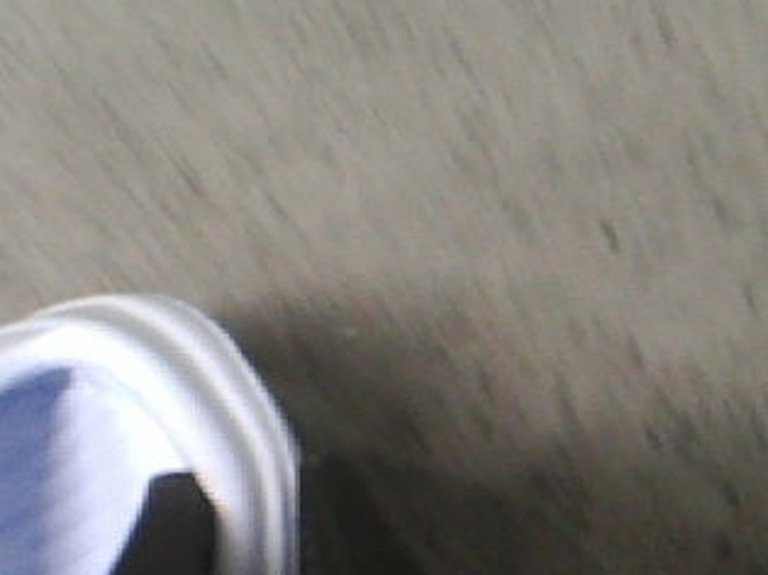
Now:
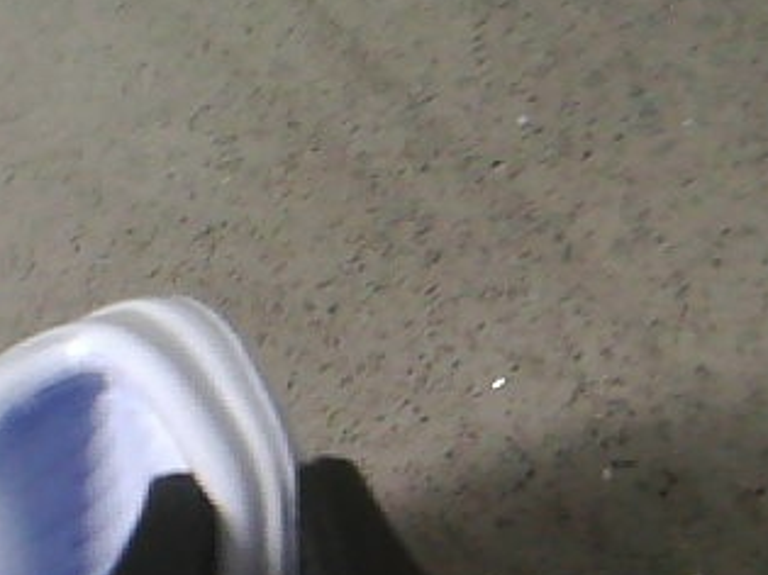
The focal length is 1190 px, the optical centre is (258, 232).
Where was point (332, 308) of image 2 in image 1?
out of view
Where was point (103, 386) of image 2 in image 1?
moved
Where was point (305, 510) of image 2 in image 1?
on the gripper
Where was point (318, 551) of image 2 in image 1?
on the gripper
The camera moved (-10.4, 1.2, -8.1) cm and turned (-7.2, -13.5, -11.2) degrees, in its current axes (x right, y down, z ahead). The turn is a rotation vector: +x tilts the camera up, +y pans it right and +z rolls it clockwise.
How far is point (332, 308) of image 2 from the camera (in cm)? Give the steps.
In image 1: out of view, so can't triangulate
Depth by eye ≈ 39.9 cm
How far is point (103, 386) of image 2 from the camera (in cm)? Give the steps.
In image 1: it moved, so can't triangulate
Depth by eye ≈ 15.4 cm
